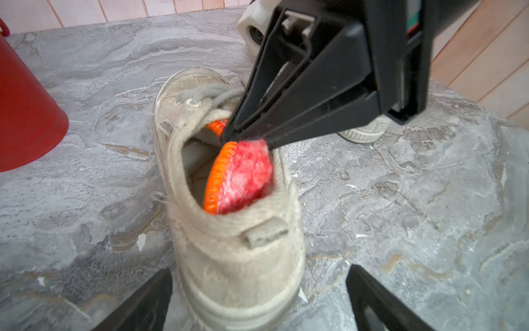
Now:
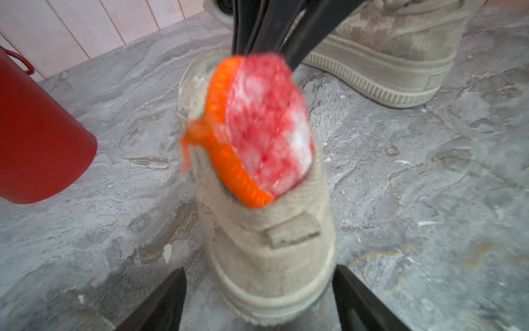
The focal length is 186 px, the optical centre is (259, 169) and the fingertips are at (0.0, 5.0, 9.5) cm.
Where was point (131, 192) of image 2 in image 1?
[106, 179]
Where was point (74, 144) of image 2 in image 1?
[44, 119]
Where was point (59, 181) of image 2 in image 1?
[21, 156]
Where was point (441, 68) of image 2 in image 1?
[386, 118]
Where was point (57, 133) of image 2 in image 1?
[29, 106]
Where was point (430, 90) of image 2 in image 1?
[377, 133]
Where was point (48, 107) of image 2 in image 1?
[23, 76]
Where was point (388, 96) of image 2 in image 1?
[347, 131]
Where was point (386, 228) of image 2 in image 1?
[333, 236]
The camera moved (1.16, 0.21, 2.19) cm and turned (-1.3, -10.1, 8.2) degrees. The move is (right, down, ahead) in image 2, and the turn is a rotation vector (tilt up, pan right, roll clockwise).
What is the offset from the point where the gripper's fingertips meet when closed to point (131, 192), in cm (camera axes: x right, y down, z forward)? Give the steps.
In image 1: (106, 179)
Lens distortion: small
Corrected for the turn = (106, 179) rotated by (1.3, 10.1, -8.2) degrees = (157, 191)
Parallax in x = 157 - 131 = 26 px
Pixels from centre = 157 - 259 = -102 px
Depth = (focal length * move right - pixels from centre * move ahead) / parallax = (186 * 1.16 - (-102) * 2.19) / 26 = (215.76 - (-223.38)) / 26 = 439.14 / 26 = 16.9 cm
Right of the camera = (x - centre x) * depth / focal length = (131 - 259) * 16.9 / 186 = -11.6 cm
Down from the camera = (y - centre y) * depth / focal length = (192 - 169) * 16.9 / 186 = 2.1 cm
From the fingertips = (right, down, depth) - fingertips = (-11.6, 2.1, 16.9) - (0.0, 5.0, 9.5) = (-11.6, -2.9, 7.4) cm
Between the fingers? no
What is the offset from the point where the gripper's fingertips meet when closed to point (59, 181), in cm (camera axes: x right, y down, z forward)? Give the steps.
In image 1: (21, 156)
Lens distortion: small
Corrected for the turn = (21, 156) rotated by (1.3, 10.1, -8.2) degrees = (92, 181)
Parallax in x = 92 - 59 = 33 px
Pixels from centre = 92 - 259 = -167 px
Depth = (focal length * move right - pixels from centre * move ahead) / parallax = (186 * 1.16 - (-167) * 2.19) / 33 = (215.76 - (-365.73)) / 33 = 581.49 / 33 = 17.6 cm
Right of the camera = (x - centre x) * depth / focal length = (59 - 259) * 17.6 / 186 = -18.9 cm
Down from the camera = (y - centre y) * depth / focal length = (181 - 169) * 17.6 / 186 = 1.1 cm
From the fingertips = (right, down, depth) - fingertips = (-18.9, 1.1, 17.6) - (0.0, 5.0, 9.5) = (-18.9, -3.9, 8.1) cm
Between the fingers? no
